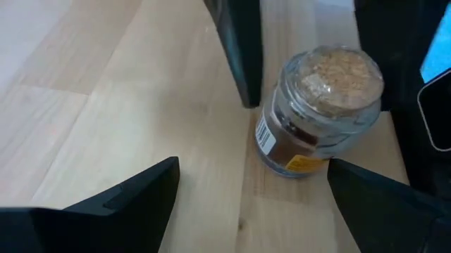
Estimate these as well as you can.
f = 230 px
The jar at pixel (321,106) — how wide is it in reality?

Approx. 3.8 centimeters.

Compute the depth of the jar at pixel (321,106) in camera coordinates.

Approx. 7.3 centimeters.

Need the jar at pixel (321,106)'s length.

Approx. 6.0 centimeters.

